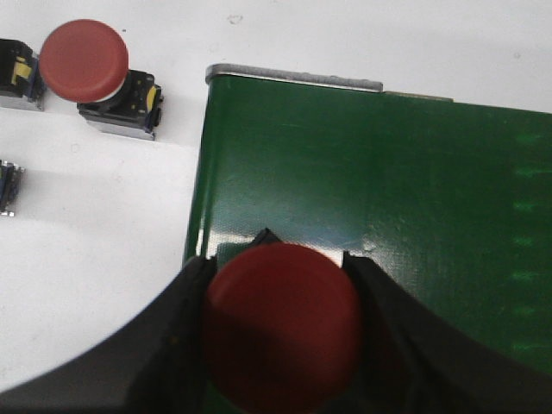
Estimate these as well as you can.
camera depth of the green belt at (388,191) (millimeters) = 186
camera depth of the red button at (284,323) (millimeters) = 97
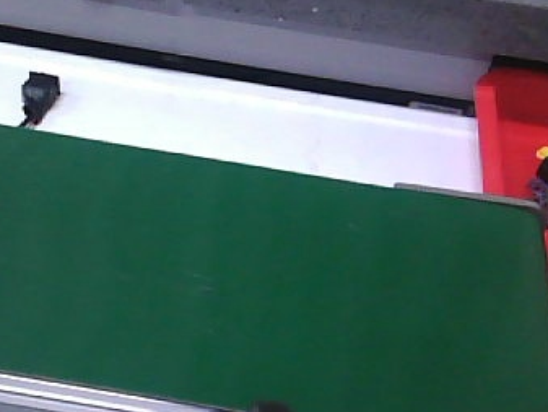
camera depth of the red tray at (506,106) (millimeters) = 578
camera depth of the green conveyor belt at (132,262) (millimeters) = 361
